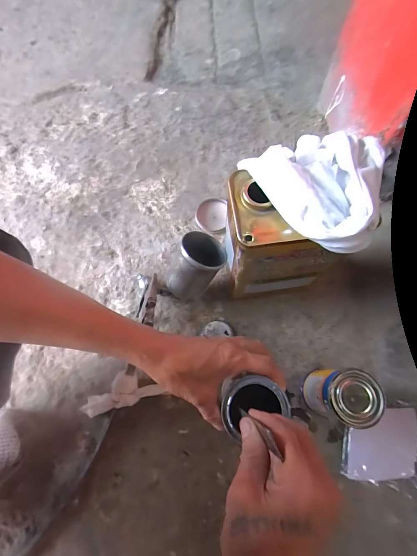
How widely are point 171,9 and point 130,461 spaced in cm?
118.1

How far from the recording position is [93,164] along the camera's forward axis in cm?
68.8

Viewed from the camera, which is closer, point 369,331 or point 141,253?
point 369,331

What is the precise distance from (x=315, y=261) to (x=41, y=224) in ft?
1.838

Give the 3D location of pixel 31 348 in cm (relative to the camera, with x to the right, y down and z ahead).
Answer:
(-33.2, 13.2, 55.0)

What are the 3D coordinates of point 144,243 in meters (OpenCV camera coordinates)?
(-0.133, -0.072, 0.616)

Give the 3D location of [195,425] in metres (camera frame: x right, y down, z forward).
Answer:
(-0.022, 0.251, 0.499)

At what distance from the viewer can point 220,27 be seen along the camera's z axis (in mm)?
864

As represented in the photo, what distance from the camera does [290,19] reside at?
836 mm

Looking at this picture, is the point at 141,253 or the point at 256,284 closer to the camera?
the point at 256,284

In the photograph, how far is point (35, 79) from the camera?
80.2cm

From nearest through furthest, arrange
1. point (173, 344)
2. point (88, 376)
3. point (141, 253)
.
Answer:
point (173, 344) < point (88, 376) < point (141, 253)

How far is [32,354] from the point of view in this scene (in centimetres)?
54.7

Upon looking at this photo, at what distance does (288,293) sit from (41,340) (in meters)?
0.426

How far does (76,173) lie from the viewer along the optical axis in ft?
2.217

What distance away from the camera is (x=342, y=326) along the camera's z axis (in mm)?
546

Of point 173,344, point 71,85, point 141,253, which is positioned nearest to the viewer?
point 173,344

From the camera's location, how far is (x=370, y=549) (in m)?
0.441

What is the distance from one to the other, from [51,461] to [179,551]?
24.4 centimetres

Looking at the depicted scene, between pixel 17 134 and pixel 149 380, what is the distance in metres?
0.692

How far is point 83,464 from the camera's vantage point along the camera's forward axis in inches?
18.99

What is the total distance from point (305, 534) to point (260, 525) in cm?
2.8
